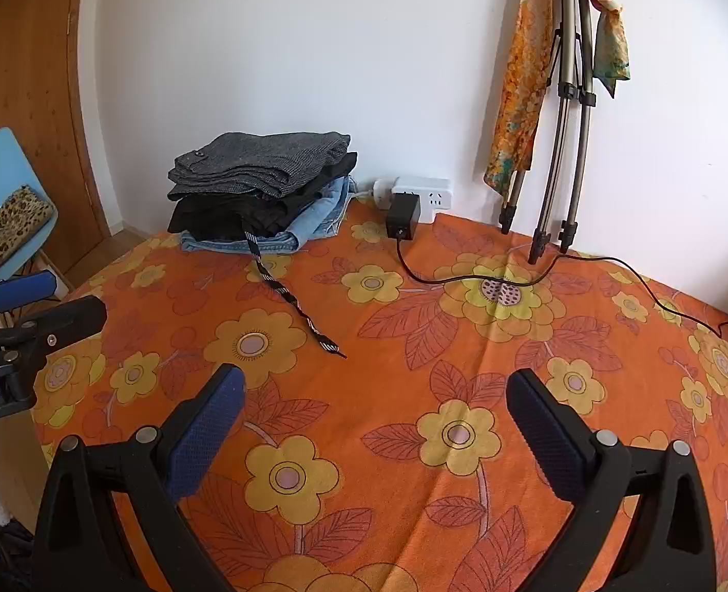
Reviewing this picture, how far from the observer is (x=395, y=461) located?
0.209 meters

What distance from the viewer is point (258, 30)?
455 millimetres

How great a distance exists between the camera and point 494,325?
0.315 metres

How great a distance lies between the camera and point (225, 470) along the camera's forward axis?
0.196 meters

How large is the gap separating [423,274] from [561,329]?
0.183m

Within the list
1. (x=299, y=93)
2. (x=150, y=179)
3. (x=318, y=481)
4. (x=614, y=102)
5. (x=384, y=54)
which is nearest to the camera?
(x=318, y=481)

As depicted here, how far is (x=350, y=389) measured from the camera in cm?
26.1

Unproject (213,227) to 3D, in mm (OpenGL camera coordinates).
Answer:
(-209, 91, -395)

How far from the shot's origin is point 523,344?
11.55 inches

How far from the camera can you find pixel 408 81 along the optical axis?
0.418 metres

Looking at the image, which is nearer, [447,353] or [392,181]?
[447,353]

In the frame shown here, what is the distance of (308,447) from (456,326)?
7.51 inches

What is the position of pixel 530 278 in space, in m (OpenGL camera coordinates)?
(0.223, 0.021, -0.382)

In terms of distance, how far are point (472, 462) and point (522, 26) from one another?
0.510 metres

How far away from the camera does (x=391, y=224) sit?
0.437 metres

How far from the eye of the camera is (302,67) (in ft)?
1.559

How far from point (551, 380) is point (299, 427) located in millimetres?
230

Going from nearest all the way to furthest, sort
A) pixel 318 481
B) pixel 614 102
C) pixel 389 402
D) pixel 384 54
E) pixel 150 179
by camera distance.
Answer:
pixel 318 481 < pixel 389 402 < pixel 614 102 < pixel 384 54 < pixel 150 179

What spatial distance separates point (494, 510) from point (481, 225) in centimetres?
43.6

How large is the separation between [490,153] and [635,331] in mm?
344

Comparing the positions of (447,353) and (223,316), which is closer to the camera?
(447,353)

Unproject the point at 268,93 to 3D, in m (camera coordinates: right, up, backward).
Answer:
(-0.203, 0.418, -0.539)

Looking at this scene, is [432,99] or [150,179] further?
[150,179]
